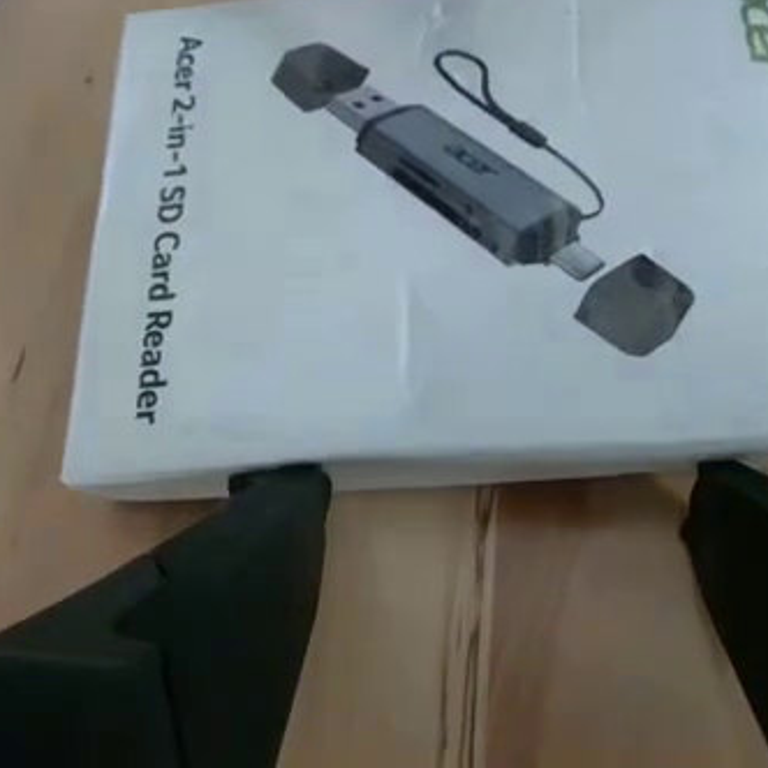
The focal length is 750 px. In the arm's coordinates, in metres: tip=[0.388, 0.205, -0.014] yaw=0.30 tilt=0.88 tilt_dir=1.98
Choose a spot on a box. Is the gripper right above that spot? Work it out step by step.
Box: pixel (491, 223)
Going straight down, the gripper lands at: (519, 479)
Offset right in the image ≈ -0.002 m
Offset up in the image ≈ 0.034 m
Image right, in the arm's axes = (cos(yaw), sin(yaw)) = (cos(0.30), sin(0.30)) = (0.955, 0.296)
Image up, in the arm's axes = (-sin(yaw), cos(yaw)) = (-0.296, 0.955)
Move = offset right * image right + offset up * image up = -0.002 * (0.955, 0.296) + 0.034 * (-0.296, 0.955) = (-0.012, 0.032) m
Target = tip + move = (0.388, 0.205) + (-0.012, 0.032) = (0.376, 0.237) m
Distance to move = sqrt((-0.012)^2 + 0.032^2) = 0.034 m
Lined up (within 0.02 m)? 0.034 >= 0.02, so no
